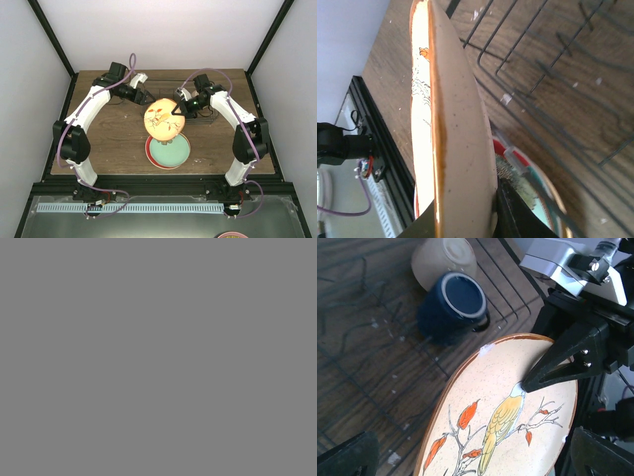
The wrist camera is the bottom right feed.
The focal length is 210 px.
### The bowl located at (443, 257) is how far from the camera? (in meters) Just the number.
0.317

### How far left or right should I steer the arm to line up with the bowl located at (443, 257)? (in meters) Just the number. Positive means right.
-0.046

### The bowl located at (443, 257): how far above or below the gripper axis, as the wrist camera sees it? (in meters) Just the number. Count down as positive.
-0.092

